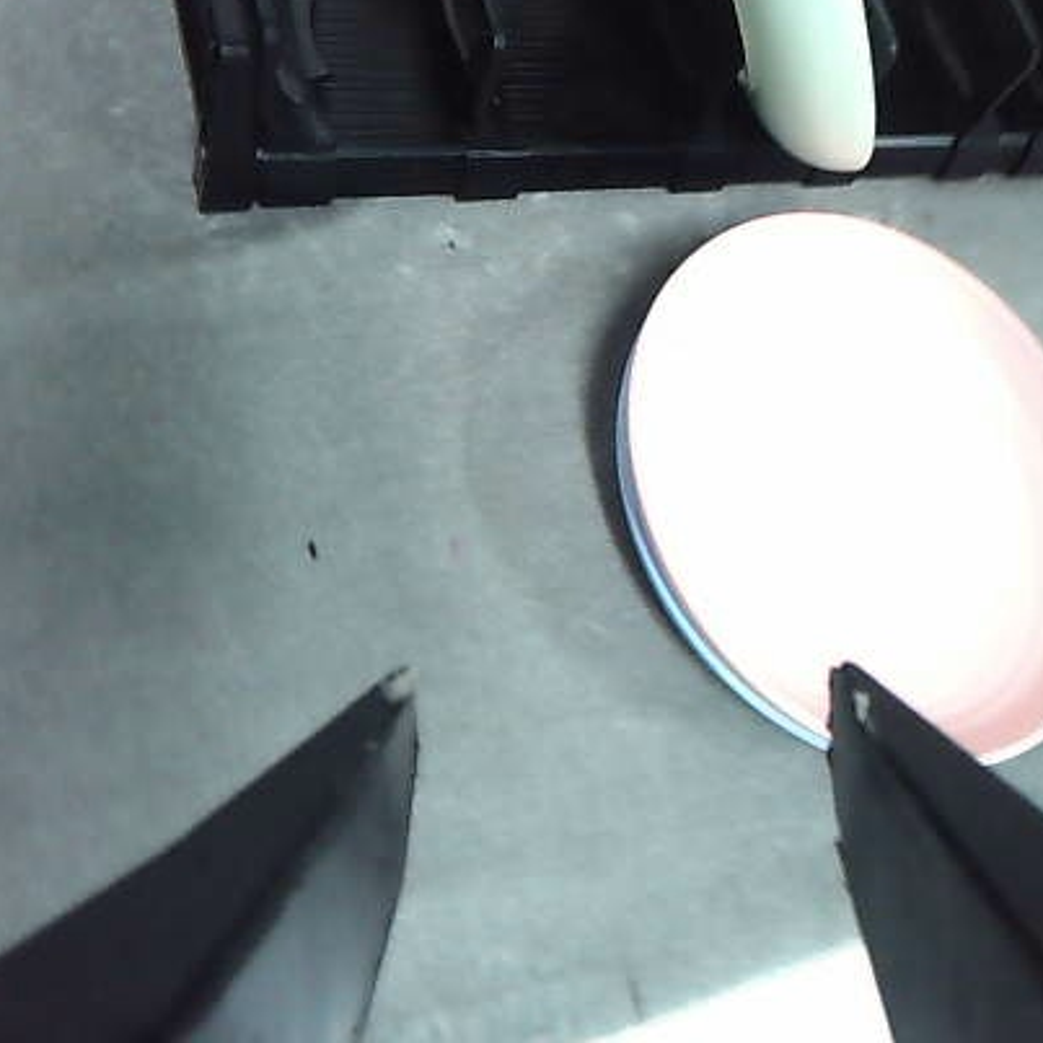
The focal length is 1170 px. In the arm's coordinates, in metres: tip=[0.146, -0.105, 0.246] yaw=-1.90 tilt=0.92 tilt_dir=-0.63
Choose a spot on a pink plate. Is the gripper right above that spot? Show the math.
Pink plate: pixel (876, 474)
Where the gripper would land: (317, 929)
Offset right in the picture ≈ 0.185 m
Offset up in the picture ≈ 0.161 m
Picture right, in the arm's axes = (cos(yaw), sin(yaw)) = (cos(-1.90), sin(-1.90)) = (-0.323, -0.946)
Picture up, in the arm's axes = (-sin(yaw), cos(yaw)) = (0.946, -0.323)
Move = offset right × picture right + offset up × picture up = 0.185 × (-0.323, -0.946) + 0.161 × (0.946, -0.323) = (0.093, -0.227) m
New position = tip + move = (0.146, -0.105) + (0.093, -0.227) = (0.239, -0.332) m
Length of the move = √(0.093² + (-0.227)²) = 0.245 m
Lined up (within 0.02 m)? 0.245 ≥ 0.02, so no
